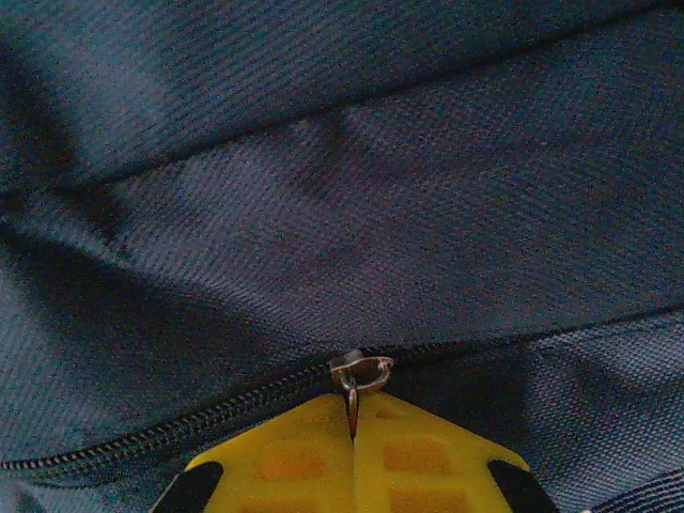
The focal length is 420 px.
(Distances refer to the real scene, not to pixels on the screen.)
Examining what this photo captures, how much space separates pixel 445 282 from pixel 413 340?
1.5cm

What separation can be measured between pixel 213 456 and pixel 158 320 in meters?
0.037

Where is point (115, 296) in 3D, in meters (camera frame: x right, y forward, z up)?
(-0.048, 0.089, -0.008)

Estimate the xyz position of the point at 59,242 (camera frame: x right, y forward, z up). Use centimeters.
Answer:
(-5.6, 8.2, 0.4)

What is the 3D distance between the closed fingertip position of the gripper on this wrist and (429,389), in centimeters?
2.0

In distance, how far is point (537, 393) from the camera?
0.096m

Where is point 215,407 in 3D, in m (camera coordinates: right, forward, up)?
(-0.028, 0.092, -0.032)

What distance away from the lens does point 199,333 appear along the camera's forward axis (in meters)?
0.091

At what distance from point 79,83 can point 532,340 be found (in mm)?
105

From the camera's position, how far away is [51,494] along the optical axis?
92mm

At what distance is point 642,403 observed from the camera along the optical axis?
0.091m

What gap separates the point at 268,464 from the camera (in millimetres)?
66

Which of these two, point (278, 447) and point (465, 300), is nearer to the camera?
point (278, 447)

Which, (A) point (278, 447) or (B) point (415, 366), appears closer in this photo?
(A) point (278, 447)

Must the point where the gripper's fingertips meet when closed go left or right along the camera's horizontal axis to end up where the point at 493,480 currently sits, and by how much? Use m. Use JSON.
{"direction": "right", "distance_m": 0.019}

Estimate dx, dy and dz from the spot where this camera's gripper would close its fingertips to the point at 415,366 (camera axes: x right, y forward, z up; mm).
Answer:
(15, 4, 10)

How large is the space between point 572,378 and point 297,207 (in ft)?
0.237

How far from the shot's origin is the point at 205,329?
0.091 metres

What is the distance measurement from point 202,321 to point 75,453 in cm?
3.8

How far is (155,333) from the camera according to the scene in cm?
9.2

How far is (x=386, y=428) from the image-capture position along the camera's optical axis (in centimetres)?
7.3

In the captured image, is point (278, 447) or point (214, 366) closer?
point (278, 447)

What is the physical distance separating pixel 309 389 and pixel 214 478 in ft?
0.115

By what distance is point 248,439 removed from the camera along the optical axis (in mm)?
70
